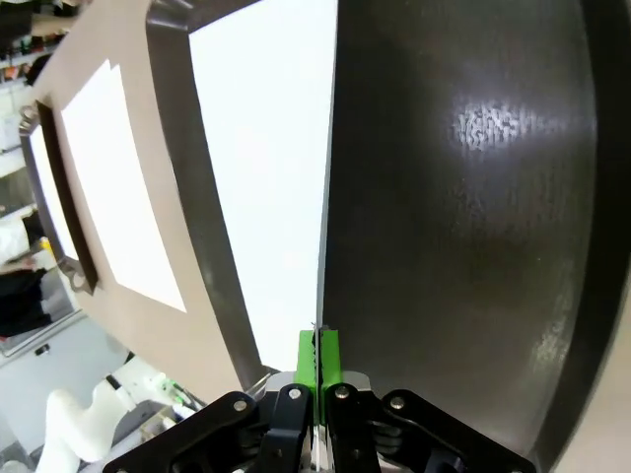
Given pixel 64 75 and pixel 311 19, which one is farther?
pixel 64 75

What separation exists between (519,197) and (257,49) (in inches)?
6.60

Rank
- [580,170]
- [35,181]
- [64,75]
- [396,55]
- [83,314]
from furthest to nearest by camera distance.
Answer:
[83,314]
[35,181]
[64,75]
[396,55]
[580,170]

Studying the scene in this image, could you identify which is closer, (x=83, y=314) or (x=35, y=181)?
(x=35, y=181)

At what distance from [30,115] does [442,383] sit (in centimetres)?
84.9

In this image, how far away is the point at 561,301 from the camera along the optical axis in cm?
14.6

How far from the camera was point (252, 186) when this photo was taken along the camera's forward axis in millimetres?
241

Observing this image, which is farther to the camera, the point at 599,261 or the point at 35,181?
the point at 35,181

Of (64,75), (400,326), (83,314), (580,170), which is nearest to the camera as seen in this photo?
(580,170)

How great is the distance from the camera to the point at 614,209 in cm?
11.6

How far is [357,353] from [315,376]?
14.1 centimetres

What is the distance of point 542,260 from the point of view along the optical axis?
0.15 meters

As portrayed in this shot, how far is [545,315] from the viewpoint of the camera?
154 millimetres

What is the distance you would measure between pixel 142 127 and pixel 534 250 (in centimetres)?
33.8

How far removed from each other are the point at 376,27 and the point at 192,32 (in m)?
0.14

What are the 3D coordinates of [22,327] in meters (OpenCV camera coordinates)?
(-3.449, 0.935, 3.030)

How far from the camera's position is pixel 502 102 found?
0.430ft

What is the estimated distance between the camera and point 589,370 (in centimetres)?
14.4

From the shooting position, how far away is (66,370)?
11.924 ft

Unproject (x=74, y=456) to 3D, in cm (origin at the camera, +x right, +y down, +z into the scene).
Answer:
(-62.8, 54.0, 64.2)

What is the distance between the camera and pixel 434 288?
0.19 m

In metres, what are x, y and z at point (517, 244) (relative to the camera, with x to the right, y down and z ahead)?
(0.096, -0.001, 0.152)

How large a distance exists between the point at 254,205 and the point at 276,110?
72 mm
